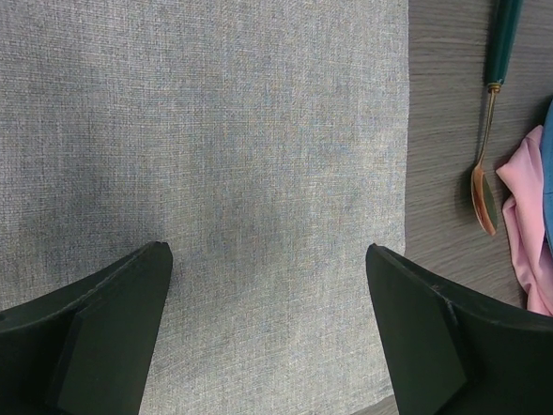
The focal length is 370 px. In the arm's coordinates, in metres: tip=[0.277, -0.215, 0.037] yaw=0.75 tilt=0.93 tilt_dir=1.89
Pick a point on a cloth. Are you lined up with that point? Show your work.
Cloth: pixel (534, 267)
Going straight down, the gripper lands at: (241, 246)
Offset right in the picture: about 0.239 m
Offset up in the picture: about -0.033 m
Picture right, in the arm's axes = (cos(yaw), sin(yaw)) = (cos(0.75), sin(0.75)) = (0.732, 0.682)
Picture up, in the arm's axes = (-sin(yaw), cos(yaw)) = (-0.682, 0.732)
Move = offset right * picture right + offset up * picture up = 0.239 * (0.732, 0.682) + (-0.033) * (-0.682, 0.732) = (0.197, 0.139) m
New position = tip + move = (0.277, -0.215) + (0.197, 0.139) = (0.474, -0.076) m
Length of the move = sqrt(0.197^2 + 0.139^2) = 0.241 m
Lined up (within 0.02 m)? 0.241 >= 0.02, so no
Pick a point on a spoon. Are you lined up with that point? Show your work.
Spoon: pixel (510, 6)
Going straight down, the gripper lands at: (241, 246)
Offset right in the picture: about 0.188 m
Offset up in the picture: about 0.147 m
Picture right, in the arm's axes = (cos(yaw), sin(yaw)) = (cos(0.75), sin(0.75)) = (0.732, 0.682)
Picture up, in the arm's axes = (-sin(yaw), cos(yaw)) = (-0.682, 0.732)
Move = offset right * picture right + offset up * picture up = 0.188 * (0.732, 0.682) + 0.147 * (-0.682, 0.732) = (0.037, 0.236) m
New position = tip + move = (0.277, -0.215) + (0.037, 0.236) = (0.314, 0.021) m
Length of the move = sqrt(0.037^2 + 0.236^2) = 0.239 m
Lined up (within 0.02 m)? 0.239 >= 0.02, so no
